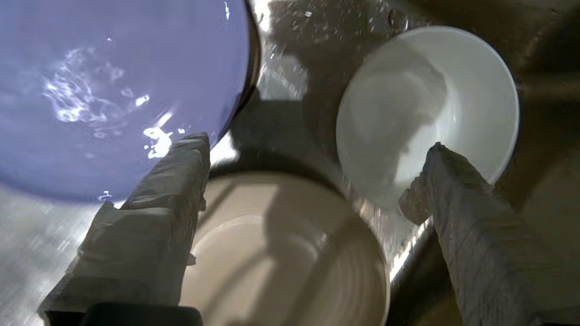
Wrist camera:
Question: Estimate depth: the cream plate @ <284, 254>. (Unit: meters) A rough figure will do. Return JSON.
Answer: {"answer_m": 0.26}

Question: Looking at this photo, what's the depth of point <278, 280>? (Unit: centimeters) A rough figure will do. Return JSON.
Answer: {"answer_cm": 26}

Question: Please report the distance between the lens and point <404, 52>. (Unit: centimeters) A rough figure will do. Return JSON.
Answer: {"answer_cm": 23}

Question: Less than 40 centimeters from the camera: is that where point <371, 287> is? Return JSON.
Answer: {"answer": true}

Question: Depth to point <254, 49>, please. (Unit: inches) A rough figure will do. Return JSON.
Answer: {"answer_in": 9}

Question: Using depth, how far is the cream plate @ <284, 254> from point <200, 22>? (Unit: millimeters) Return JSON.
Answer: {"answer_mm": 172}

